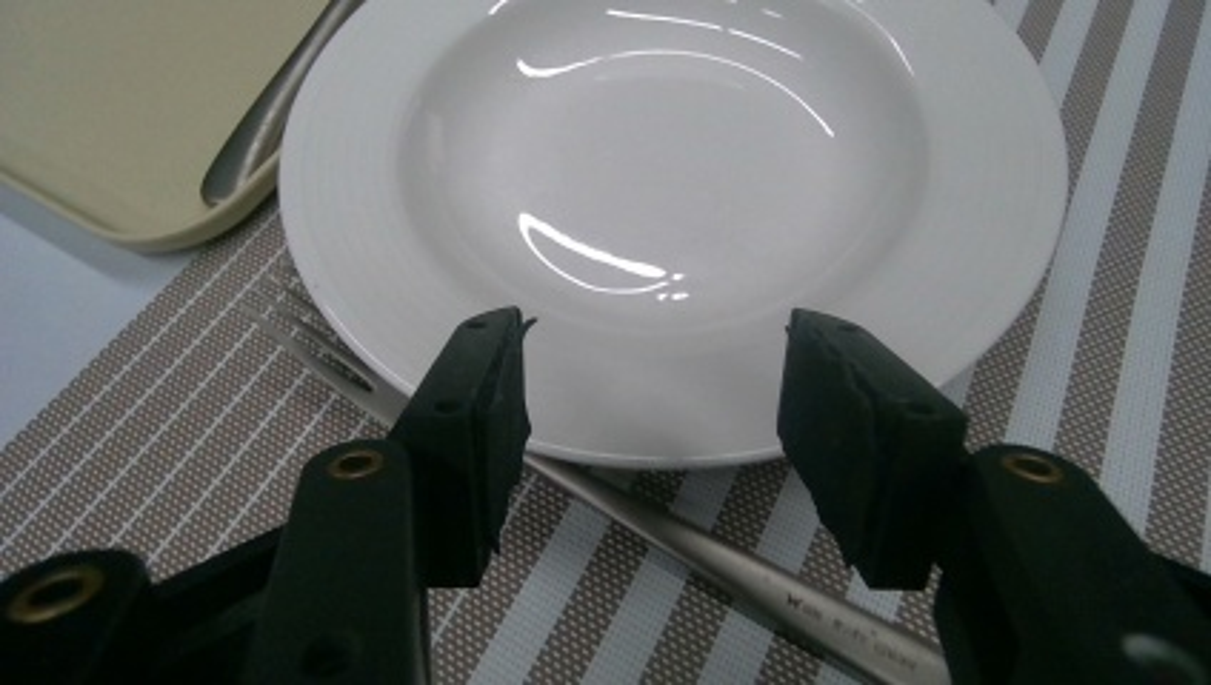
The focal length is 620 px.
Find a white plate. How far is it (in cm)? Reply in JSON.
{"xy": [672, 184], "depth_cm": 19.9}
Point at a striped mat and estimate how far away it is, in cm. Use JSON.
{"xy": [1115, 355], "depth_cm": 17.0}
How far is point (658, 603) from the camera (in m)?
0.147
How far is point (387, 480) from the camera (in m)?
0.066
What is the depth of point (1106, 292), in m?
0.179
